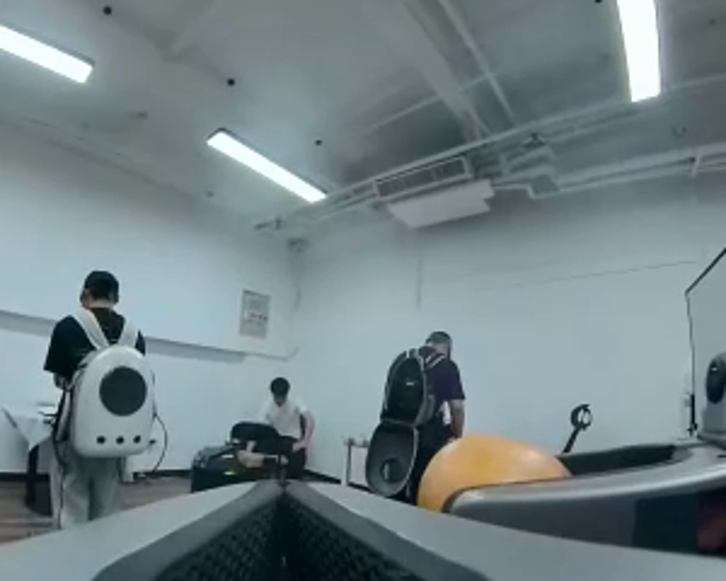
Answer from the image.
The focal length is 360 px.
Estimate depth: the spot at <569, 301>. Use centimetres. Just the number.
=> 352.4
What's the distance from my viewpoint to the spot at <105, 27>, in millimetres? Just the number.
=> 2027
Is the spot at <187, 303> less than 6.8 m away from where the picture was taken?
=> Yes.
